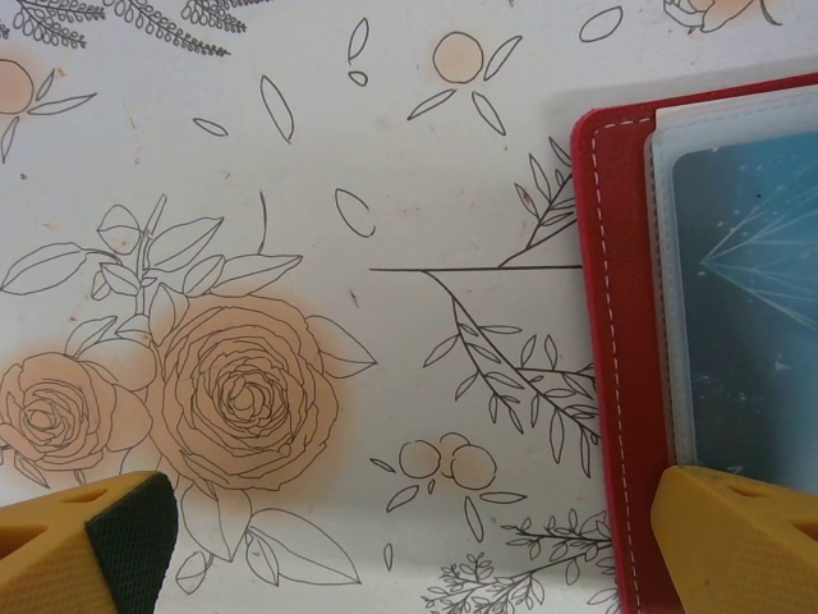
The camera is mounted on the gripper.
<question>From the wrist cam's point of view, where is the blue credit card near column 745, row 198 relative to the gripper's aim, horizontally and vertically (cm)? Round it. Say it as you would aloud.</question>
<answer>six centimetres to the right; five centimetres up</answer>
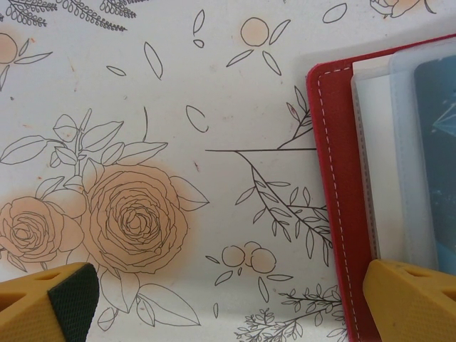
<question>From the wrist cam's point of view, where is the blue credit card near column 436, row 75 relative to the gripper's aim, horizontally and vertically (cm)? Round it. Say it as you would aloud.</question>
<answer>six centimetres to the right; six centimetres up</answer>
